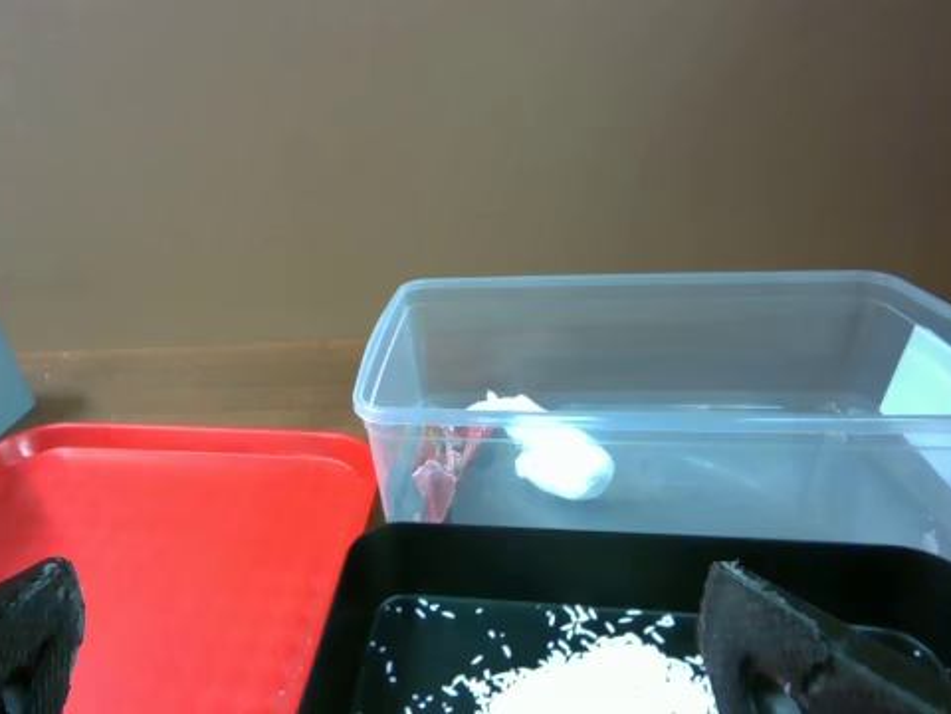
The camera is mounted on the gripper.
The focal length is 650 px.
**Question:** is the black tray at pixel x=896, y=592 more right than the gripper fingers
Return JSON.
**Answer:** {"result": true}

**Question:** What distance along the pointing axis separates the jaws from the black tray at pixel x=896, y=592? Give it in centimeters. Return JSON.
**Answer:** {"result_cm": 14.2}

